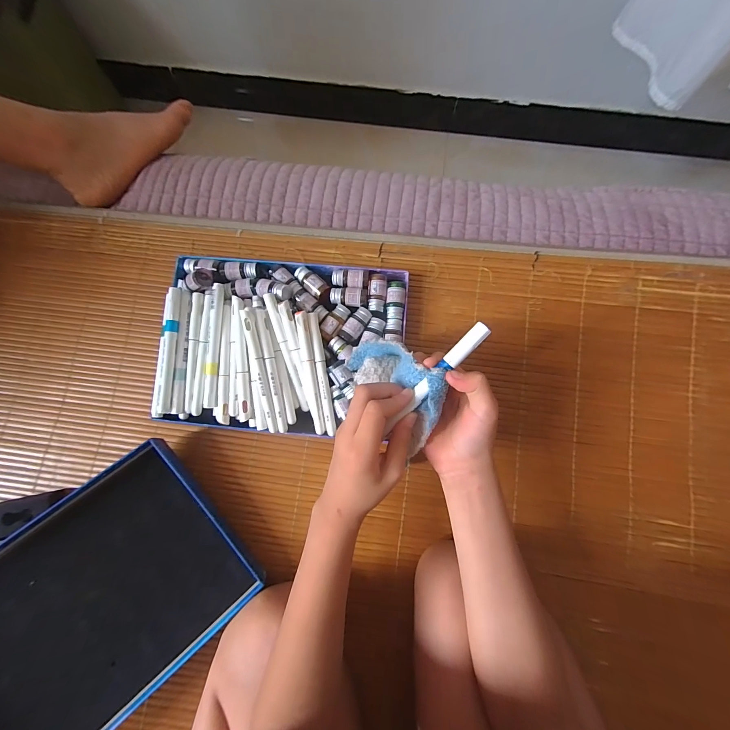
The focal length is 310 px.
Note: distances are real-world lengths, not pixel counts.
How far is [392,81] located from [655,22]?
1.862 ft

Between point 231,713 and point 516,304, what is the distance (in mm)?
471

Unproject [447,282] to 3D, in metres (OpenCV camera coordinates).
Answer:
(0.099, -0.099, 0.375)

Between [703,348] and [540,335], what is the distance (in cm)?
17.4

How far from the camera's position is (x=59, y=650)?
0.978 feet

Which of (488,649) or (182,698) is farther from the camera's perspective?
(182,698)

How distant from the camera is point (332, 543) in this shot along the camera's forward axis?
240 millimetres

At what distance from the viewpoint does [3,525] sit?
0.340m

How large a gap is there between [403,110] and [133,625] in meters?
1.181

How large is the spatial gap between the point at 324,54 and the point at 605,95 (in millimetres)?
725

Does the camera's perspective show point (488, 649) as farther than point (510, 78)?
No

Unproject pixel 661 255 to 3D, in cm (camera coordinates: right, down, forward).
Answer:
(34.0, -12.5, 35.8)

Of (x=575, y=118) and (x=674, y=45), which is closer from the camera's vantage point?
(x=674, y=45)

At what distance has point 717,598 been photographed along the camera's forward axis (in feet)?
1.037

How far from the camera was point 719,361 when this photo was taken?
1.135ft

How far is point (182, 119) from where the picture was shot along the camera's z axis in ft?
1.440

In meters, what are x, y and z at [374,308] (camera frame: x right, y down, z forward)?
(0.011, -0.064, 0.354)

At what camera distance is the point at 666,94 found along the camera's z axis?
48.4 cm

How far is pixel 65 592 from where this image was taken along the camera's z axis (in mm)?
308

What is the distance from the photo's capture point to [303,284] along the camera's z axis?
0.359 m

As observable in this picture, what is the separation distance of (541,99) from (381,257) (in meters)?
0.840

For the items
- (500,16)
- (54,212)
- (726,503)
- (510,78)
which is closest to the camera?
(726,503)

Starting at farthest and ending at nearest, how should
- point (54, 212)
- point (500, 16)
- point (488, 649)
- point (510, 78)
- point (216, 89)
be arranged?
point (216, 89) > point (510, 78) > point (500, 16) > point (54, 212) > point (488, 649)
